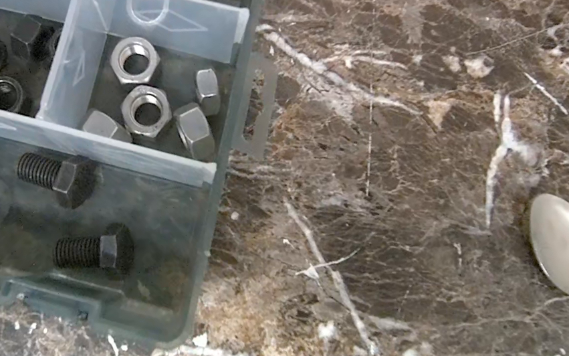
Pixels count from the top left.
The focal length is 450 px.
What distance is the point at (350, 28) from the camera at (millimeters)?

260 mm.

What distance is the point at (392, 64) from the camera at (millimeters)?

261 mm.

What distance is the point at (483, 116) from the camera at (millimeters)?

267 mm.

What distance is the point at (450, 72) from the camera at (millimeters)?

267 mm.

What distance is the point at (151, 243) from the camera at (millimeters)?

219 mm.

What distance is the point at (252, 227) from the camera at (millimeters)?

232 mm.

